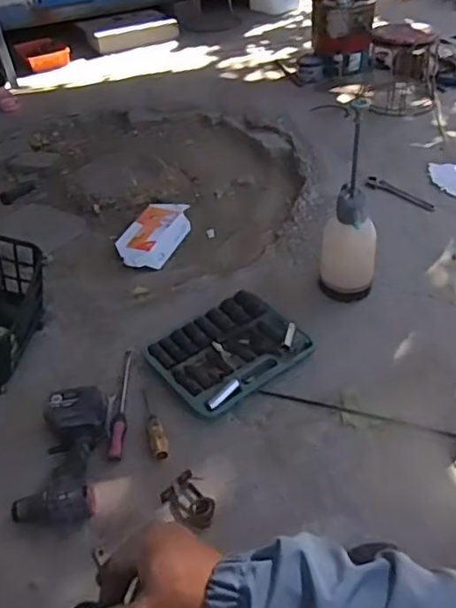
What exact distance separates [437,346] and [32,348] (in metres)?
0.911

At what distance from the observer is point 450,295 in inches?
56.94

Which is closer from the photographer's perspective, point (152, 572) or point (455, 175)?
point (152, 572)

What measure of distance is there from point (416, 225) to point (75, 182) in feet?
3.481

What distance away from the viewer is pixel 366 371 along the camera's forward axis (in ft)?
4.160

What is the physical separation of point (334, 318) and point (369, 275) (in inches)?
5.18

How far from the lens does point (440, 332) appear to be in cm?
135.2

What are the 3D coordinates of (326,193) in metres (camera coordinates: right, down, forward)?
(0.293, -0.334, 1.736)

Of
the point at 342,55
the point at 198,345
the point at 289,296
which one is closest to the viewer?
the point at 198,345

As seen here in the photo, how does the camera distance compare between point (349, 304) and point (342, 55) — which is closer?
point (349, 304)

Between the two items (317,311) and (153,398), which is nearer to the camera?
(153,398)

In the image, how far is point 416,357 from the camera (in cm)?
129.8

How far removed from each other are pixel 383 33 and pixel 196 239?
1239 millimetres

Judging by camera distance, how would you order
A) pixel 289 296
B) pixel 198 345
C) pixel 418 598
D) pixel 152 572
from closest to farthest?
pixel 418 598 < pixel 152 572 < pixel 198 345 < pixel 289 296

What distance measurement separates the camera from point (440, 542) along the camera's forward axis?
3.371 ft

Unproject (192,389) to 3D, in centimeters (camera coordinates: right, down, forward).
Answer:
(-7.2, 16.8, 122.2)

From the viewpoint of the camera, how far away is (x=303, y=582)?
0.402 m

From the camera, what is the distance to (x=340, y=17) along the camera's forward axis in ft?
7.988

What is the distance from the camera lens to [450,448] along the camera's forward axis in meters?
1.117

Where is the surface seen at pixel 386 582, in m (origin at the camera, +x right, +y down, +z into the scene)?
(0.099, 0.173, 0.401)

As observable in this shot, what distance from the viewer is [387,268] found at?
1514mm

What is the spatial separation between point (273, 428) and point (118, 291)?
55.2 centimetres

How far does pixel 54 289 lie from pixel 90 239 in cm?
28.4
